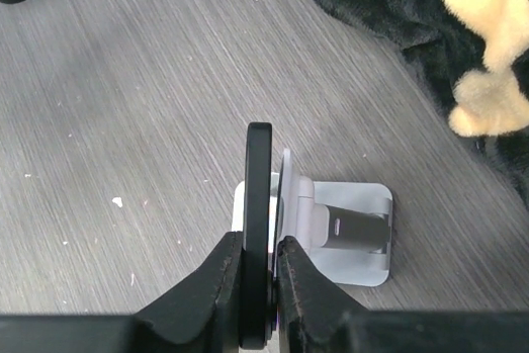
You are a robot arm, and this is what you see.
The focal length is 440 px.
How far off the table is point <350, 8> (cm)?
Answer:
5.8
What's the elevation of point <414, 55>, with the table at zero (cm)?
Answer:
4.2
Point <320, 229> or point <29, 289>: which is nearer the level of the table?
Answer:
point <29, 289>
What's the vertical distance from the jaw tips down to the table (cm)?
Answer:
15.6
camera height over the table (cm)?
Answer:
29.7
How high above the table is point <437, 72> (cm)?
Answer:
4.6
